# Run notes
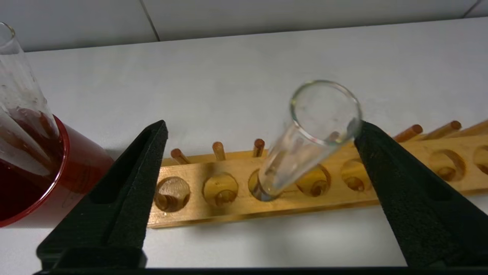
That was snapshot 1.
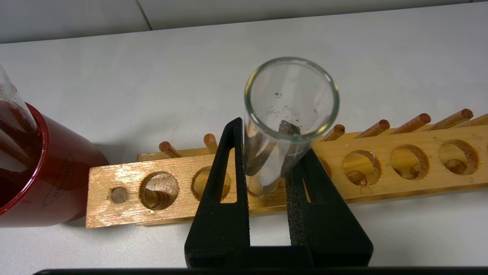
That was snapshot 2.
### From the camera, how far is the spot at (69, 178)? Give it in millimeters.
about 175 millimetres

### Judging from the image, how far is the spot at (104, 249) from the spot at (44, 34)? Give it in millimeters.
about 263 millimetres

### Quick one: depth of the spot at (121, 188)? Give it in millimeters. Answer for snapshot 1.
about 80 millimetres

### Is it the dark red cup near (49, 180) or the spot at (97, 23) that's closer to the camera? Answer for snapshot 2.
the dark red cup near (49, 180)

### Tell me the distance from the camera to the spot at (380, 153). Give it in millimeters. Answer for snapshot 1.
about 97 millimetres

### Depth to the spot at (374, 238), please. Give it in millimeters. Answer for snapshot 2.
about 218 millimetres

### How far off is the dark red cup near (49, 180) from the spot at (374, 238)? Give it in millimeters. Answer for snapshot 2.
about 257 millimetres

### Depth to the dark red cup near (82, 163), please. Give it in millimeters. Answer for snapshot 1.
about 179 millimetres

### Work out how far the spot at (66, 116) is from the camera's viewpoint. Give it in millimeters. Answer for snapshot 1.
about 277 millimetres

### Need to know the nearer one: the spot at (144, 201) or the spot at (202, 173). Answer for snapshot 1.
the spot at (144, 201)

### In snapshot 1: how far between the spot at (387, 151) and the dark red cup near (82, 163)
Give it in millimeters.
about 193 millimetres

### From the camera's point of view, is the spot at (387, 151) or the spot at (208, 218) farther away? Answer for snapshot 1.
the spot at (208, 218)

